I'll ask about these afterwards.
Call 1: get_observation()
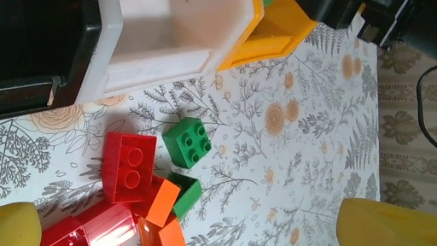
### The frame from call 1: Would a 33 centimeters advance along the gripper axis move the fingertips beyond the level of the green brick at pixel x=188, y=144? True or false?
true

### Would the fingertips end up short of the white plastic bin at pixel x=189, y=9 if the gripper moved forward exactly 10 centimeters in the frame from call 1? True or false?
true

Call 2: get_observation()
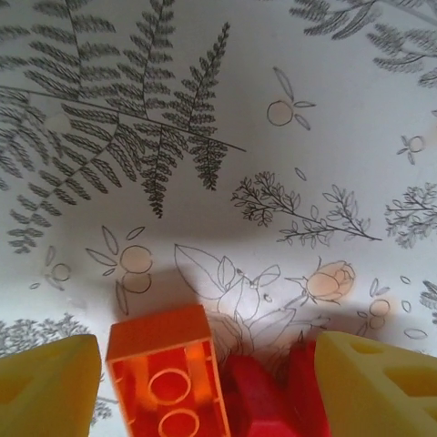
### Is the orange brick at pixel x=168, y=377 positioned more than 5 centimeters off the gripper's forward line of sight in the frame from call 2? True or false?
false

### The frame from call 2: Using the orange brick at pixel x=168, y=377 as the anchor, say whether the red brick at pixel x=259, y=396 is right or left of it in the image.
right

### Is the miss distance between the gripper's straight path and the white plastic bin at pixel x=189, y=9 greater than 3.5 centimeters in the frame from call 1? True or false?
false

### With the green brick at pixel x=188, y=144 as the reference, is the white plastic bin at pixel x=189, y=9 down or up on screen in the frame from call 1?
up

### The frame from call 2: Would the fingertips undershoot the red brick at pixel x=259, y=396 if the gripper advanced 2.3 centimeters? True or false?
false

